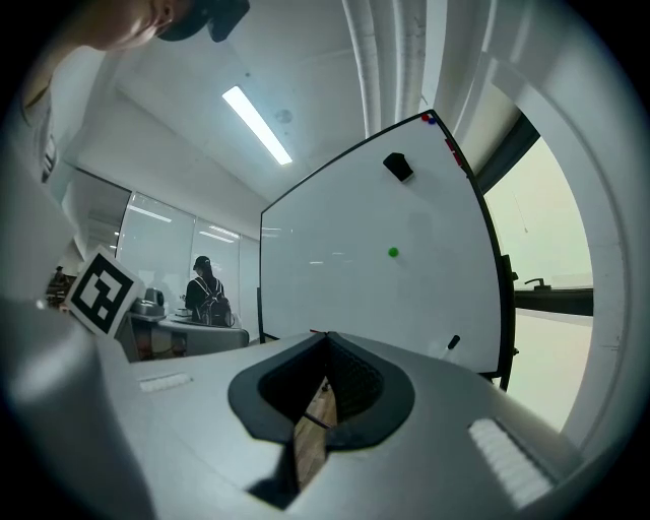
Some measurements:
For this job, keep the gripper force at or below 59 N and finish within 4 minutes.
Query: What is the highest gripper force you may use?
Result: The highest gripper force I may use is 59 N.
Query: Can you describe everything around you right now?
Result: A large whiteboard stands in front of me, with a green magnet, a dark eraser-like block and a marker on it. To the left are a square black-and-white marker tag, glass panels and a person in dark clothing, and to the right is a bright window. My dark gripper fingers are at the bottom of the view, and part of another person's face shows at the top left.
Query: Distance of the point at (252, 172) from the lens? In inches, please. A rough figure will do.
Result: 107
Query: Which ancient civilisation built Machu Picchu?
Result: The Inca
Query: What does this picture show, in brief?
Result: It shows a wide-angle view of a room from above a gripper, facing a mostly blank whiteboard.
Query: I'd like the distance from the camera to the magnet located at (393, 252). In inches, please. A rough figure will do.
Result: 19
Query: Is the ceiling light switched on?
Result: Yes, it's on.
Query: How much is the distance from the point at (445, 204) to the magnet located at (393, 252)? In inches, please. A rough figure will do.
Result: 9
